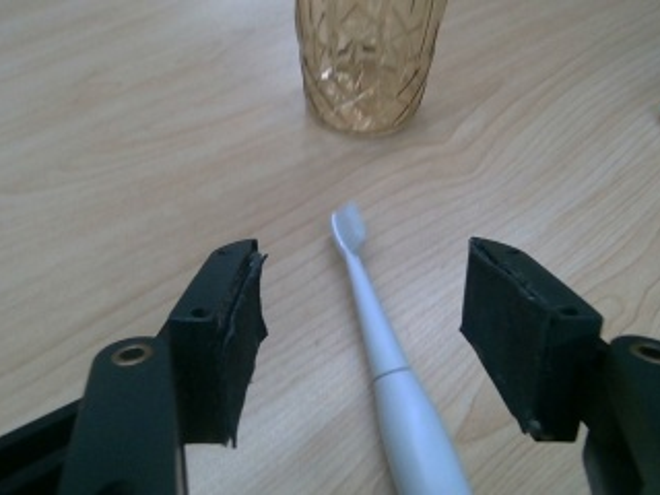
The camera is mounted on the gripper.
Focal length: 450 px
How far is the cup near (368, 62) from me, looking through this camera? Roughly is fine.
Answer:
215 mm
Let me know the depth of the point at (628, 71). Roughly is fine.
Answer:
288 mm
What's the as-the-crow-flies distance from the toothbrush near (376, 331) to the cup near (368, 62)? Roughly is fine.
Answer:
127 mm
